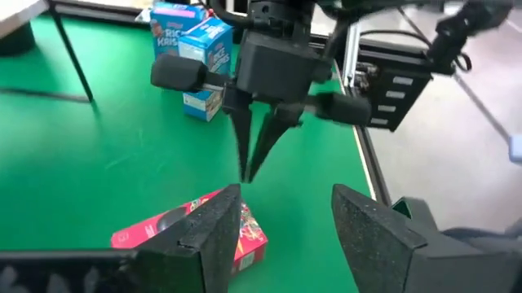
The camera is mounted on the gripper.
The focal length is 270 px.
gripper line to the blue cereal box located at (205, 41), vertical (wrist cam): Up 7 centimetres
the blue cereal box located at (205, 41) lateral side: Left
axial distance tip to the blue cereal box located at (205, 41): 24 centimetres
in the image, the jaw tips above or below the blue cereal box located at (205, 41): Below
